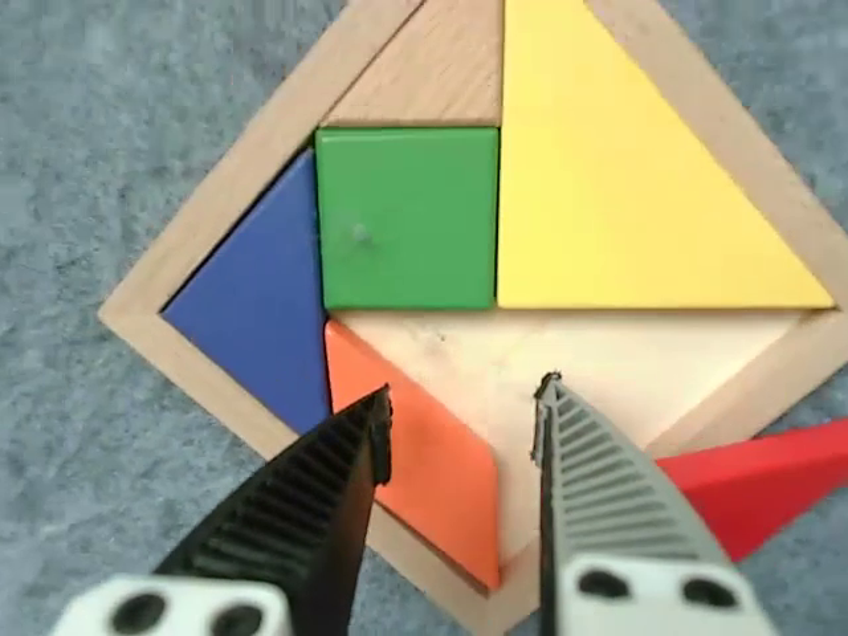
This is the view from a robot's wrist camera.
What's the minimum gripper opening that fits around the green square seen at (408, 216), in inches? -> 1.4 inches
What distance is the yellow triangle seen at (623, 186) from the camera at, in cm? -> 11.5 centimetres
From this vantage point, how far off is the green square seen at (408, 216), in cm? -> 11.7 centimetres
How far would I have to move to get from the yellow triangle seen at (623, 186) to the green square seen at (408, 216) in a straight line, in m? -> 0.042 metres
